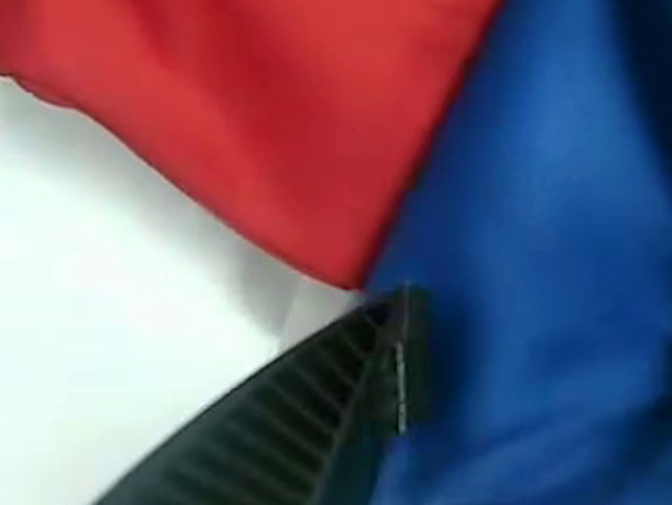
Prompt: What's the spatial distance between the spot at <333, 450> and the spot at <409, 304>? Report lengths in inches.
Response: Around 1.4 inches.

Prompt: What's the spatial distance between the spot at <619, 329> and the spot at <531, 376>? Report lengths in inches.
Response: Around 0.6 inches.

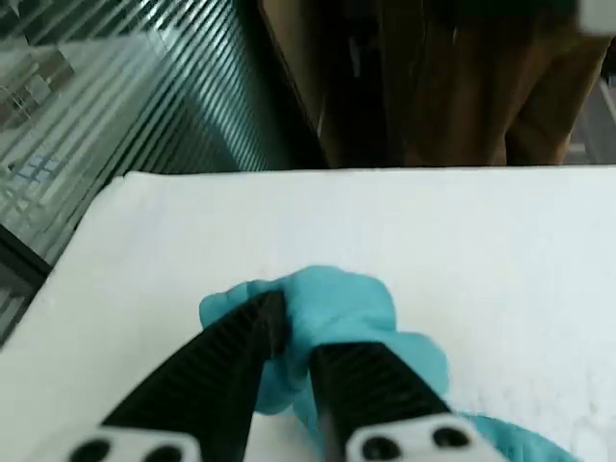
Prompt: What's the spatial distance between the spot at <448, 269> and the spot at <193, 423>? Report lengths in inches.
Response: Around 16.3 inches.

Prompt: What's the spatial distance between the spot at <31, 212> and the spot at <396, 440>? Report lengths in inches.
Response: Around 27.3 inches.

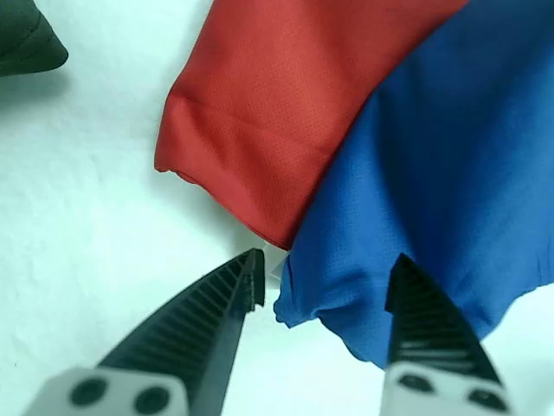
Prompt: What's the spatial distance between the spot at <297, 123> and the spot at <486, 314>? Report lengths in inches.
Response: Around 4.1 inches.

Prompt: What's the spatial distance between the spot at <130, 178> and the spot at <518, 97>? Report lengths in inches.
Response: Around 6.9 inches.

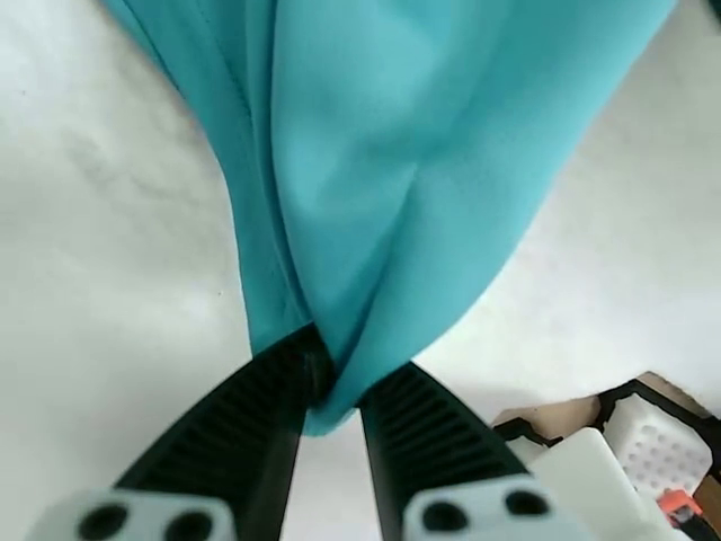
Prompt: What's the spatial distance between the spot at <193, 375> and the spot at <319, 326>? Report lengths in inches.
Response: Around 4.2 inches.

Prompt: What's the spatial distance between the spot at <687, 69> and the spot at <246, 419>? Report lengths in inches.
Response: Around 6.9 inches.

